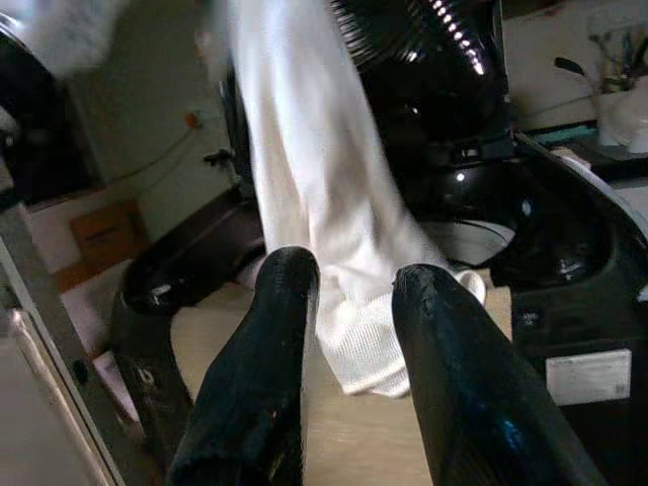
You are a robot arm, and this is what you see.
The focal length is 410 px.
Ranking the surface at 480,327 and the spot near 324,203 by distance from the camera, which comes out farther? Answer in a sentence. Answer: The spot near 324,203 is the farther one.
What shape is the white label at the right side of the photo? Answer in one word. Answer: Rectangular
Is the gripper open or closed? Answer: The gripper is open, with a gap between its two black fingers.
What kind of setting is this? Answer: A cluttered indoor room
